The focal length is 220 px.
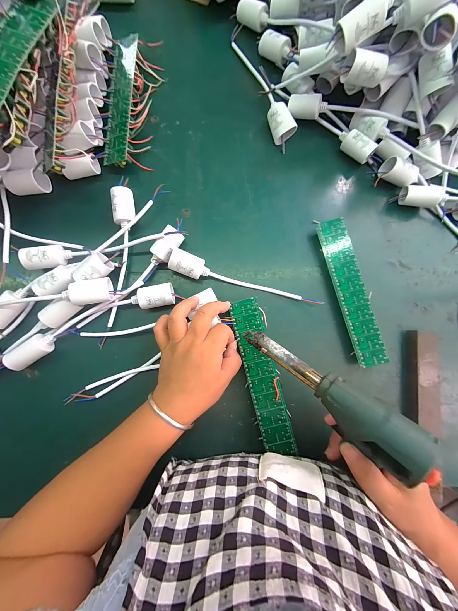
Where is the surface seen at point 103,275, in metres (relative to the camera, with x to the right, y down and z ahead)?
(-0.161, -0.039, 0.283)

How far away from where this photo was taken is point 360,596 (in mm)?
137

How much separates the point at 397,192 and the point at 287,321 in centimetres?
26.1

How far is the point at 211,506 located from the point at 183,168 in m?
0.399

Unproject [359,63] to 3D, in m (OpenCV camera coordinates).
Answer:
(0.149, -0.276, 0.252)

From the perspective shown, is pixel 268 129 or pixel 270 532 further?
pixel 268 129

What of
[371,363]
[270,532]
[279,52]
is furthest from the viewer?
[279,52]

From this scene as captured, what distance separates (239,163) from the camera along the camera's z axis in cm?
33.2

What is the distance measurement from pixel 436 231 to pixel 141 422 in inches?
18.52

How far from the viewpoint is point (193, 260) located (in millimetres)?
288

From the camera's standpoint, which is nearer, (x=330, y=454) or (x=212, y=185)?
(x=330, y=454)

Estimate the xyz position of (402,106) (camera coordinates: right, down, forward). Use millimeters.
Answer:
(235, -270, 299)

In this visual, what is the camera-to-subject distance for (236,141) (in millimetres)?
334

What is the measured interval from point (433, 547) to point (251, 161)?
0.475 m

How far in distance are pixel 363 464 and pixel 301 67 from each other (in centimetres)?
47.5

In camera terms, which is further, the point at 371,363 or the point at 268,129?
the point at 268,129

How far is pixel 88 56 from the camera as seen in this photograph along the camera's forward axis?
0.289 m

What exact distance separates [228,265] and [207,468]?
0.238 m

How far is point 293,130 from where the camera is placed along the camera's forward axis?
31.7 centimetres

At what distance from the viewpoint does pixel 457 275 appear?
0.318m

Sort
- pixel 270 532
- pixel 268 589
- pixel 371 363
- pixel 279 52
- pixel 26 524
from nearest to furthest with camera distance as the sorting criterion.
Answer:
pixel 268 589 → pixel 270 532 → pixel 26 524 → pixel 371 363 → pixel 279 52

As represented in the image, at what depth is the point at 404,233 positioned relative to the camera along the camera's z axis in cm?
32.7

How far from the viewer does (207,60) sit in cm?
34.3
